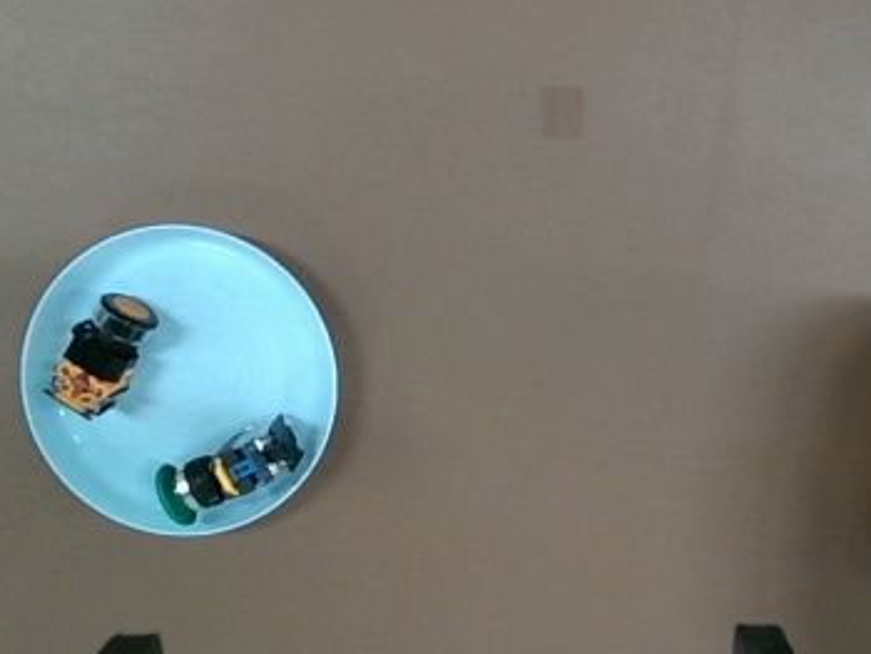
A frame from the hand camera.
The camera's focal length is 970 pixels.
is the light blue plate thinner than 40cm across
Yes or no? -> Yes
